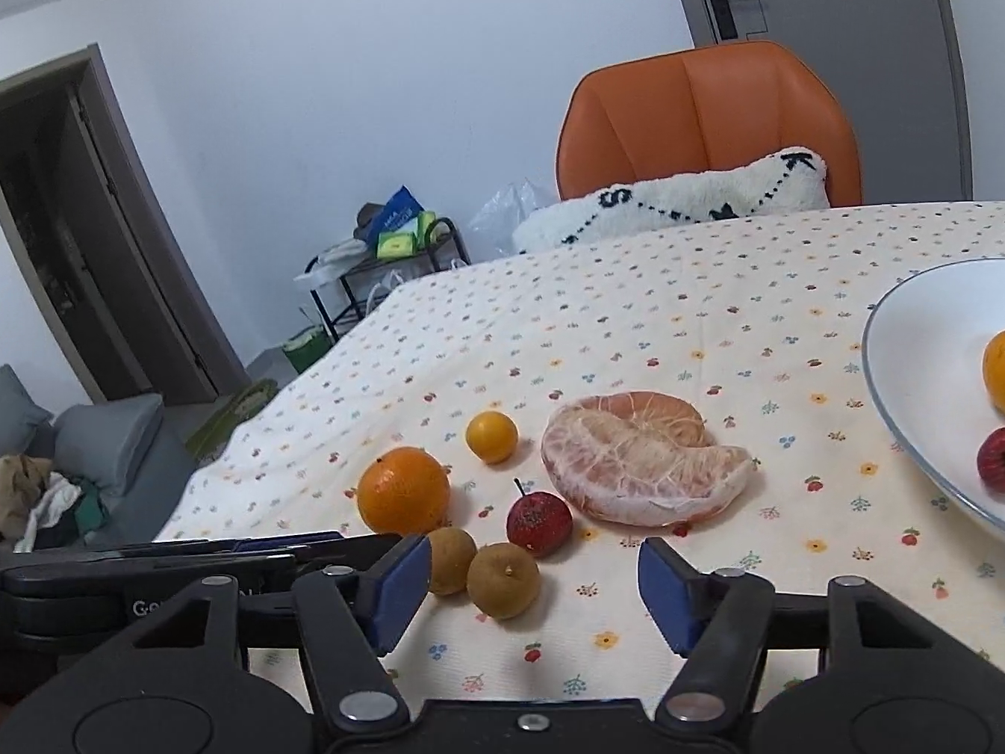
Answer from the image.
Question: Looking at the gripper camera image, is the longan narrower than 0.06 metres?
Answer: Yes

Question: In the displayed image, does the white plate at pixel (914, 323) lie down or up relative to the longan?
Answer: Up

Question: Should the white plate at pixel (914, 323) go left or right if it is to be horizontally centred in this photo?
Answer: Left

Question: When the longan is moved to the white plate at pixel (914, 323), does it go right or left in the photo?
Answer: Right

